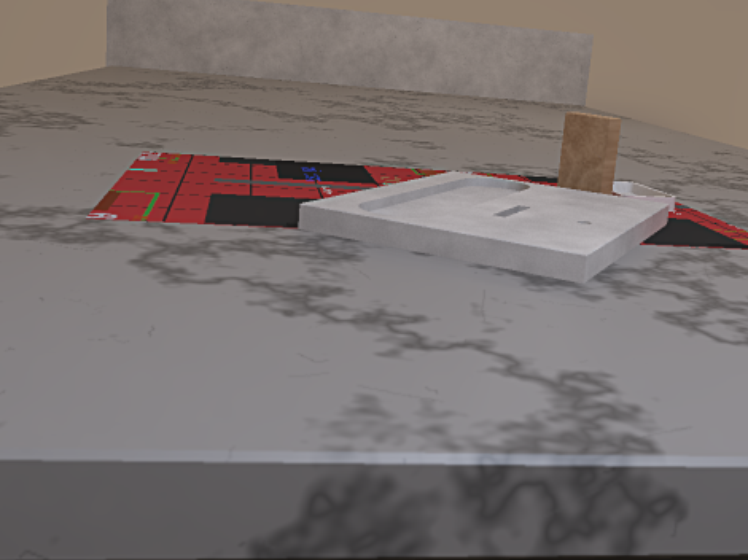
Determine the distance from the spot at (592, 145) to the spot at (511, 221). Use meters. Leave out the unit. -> 0.16
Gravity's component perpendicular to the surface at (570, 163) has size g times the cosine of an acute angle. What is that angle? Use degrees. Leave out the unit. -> 90
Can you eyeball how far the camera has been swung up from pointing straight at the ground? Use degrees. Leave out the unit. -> 75
